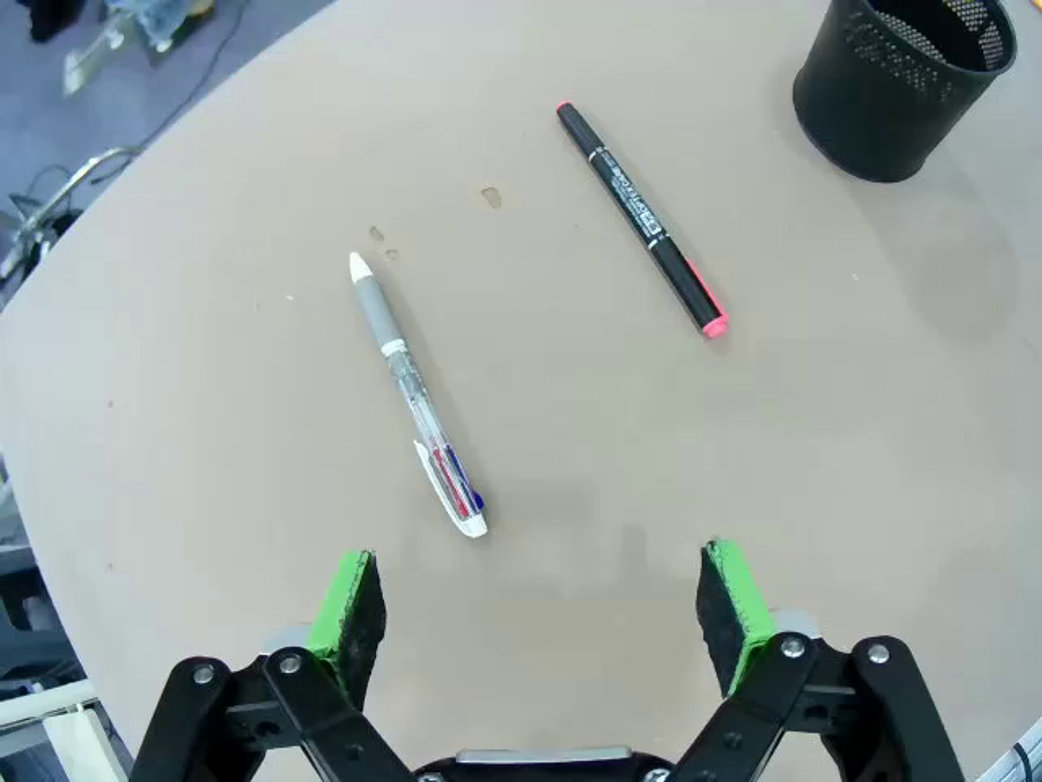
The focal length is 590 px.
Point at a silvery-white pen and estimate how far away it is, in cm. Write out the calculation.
Pixel: (414, 398)
Edge pixels: (350, 270), (478, 536)
Apparent size = √((478 − 350)² + (536 − 270)²) = 295 px
True size ≈ 13.4 cm
Distance from the camera = focal length × true size ÷ apparent size = 590 × 13.4 ÷ 295 = 26.8 cm
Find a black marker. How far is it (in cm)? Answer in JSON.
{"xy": [640, 217], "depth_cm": 24.8}
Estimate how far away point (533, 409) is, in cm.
25.2
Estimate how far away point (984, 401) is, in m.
0.221
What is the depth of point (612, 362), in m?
0.250
